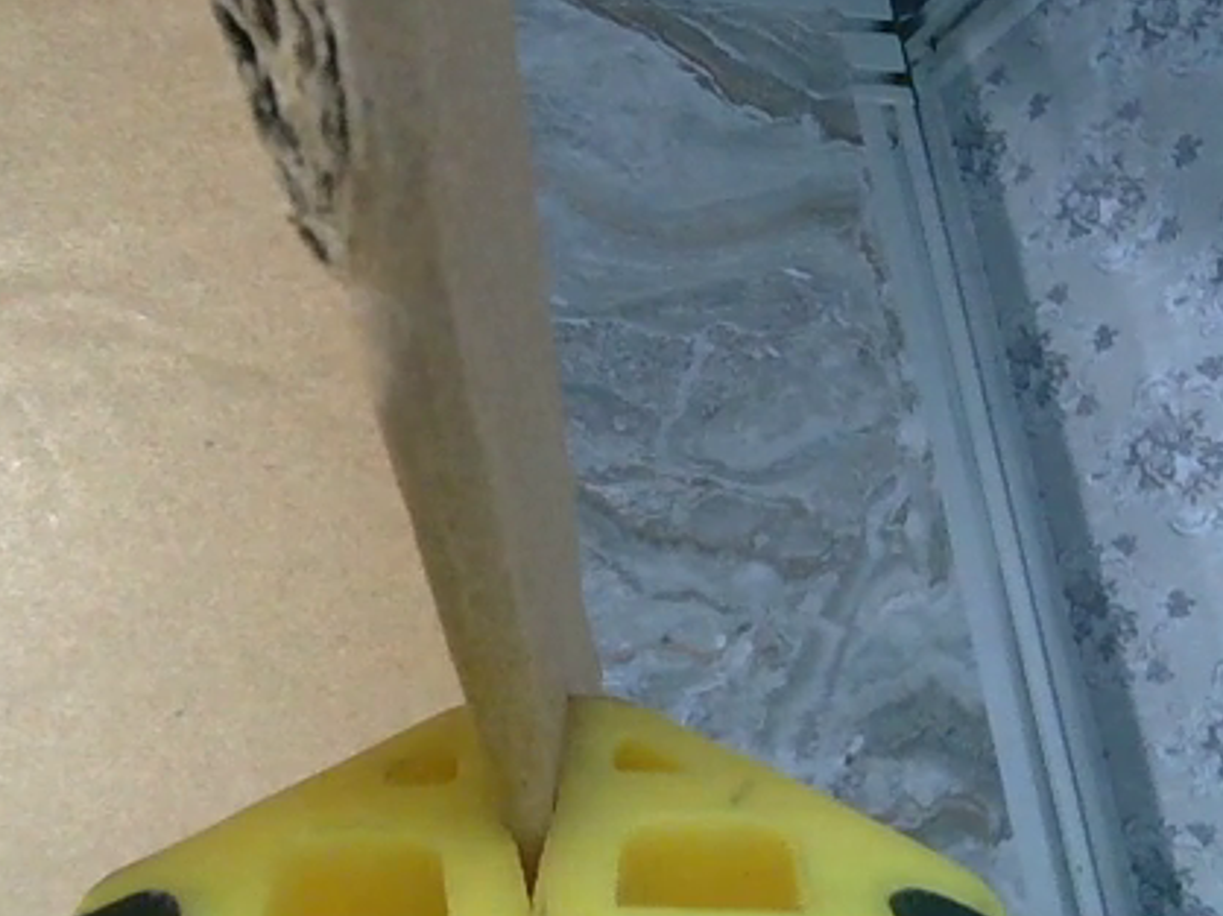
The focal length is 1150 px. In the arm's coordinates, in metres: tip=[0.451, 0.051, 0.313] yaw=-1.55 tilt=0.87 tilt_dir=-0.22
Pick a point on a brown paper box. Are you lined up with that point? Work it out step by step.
Brown paper box: pixel (10, 545)
Spot straight below the gripper: (273, 805)
Offset right in the picture ≈ -0.049 m
Offset up in the picture ≈ 0.026 m
Picture right, in the arm's axes = (cos(yaw), sin(yaw)) = (cos(-1.55), sin(-1.55)) = (0.021, -1.000)
Picture up, in the arm's axes = (-sin(yaw), cos(yaw)) = (1.000, 0.021)
Move = offset right × picture right + offset up × picture up = -0.049 × (0.021, -1.000) + 0.026 × (1.000, 0.021) = (0.025, 0.050) m
Goal = tip + move = (0.451, 0.051) + (0.025, 0.050) = (0.476, 0.101) m
Distance to move = √(0.025² + 0.050²) = 0.056 m
Lined up (within 0.02 m)? 0.056 ≥ 0.02, so no
